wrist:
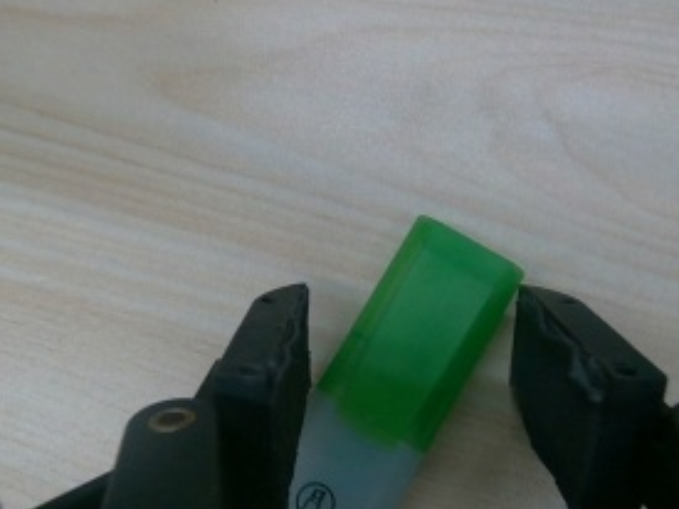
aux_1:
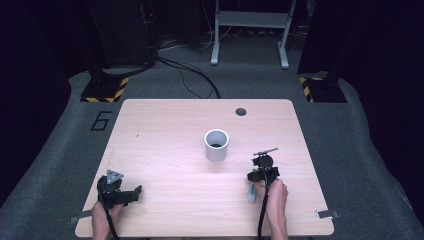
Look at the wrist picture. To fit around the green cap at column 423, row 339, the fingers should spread 2.5 cm.
